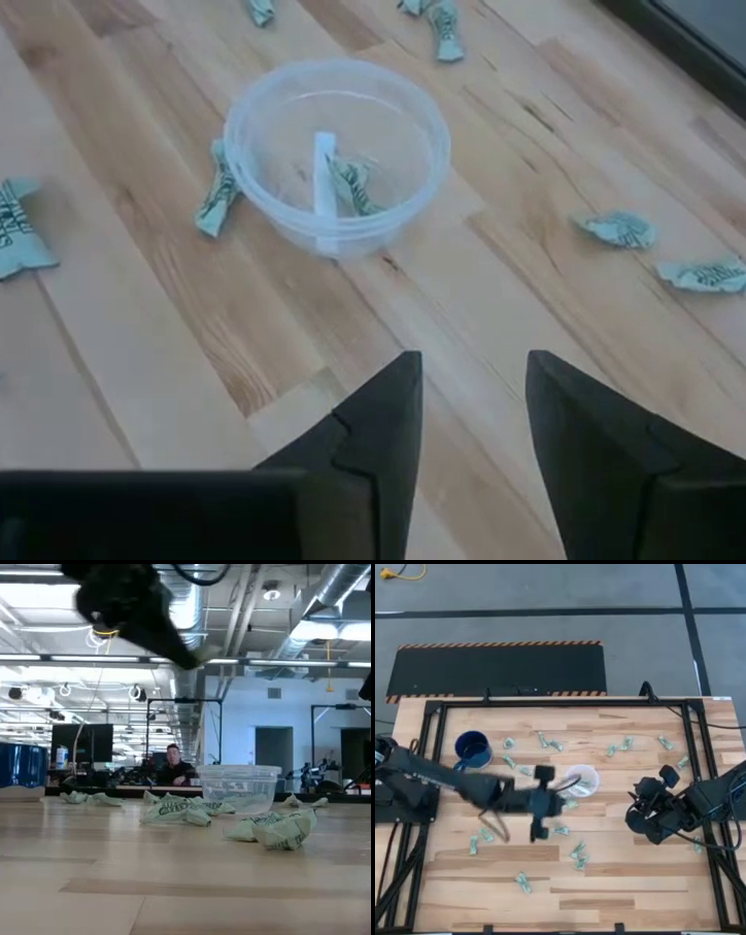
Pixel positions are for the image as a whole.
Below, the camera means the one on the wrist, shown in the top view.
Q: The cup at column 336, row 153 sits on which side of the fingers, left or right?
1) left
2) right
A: 1) left
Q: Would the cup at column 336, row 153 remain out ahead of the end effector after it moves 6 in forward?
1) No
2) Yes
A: 2) Yes
